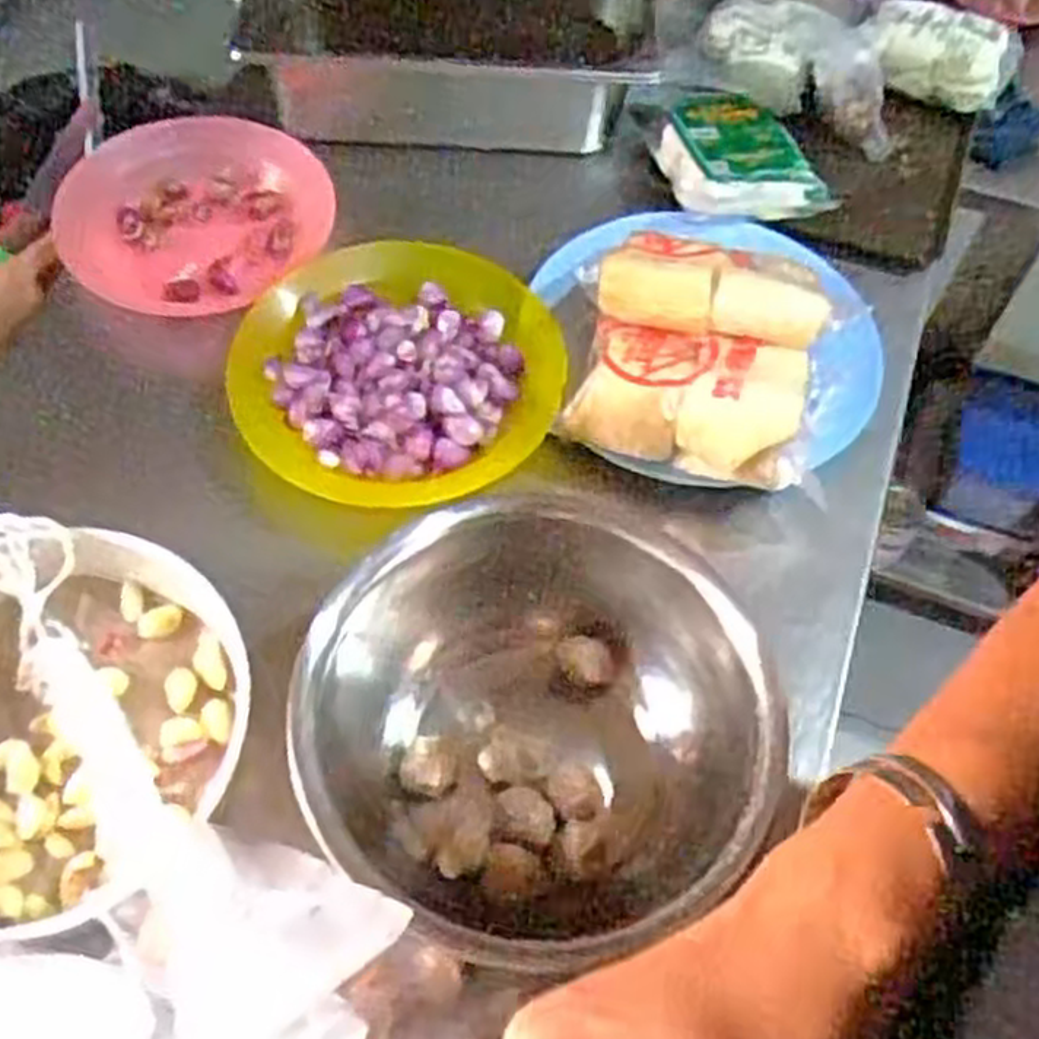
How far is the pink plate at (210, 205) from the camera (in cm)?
82.1
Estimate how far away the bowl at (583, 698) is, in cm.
57.2
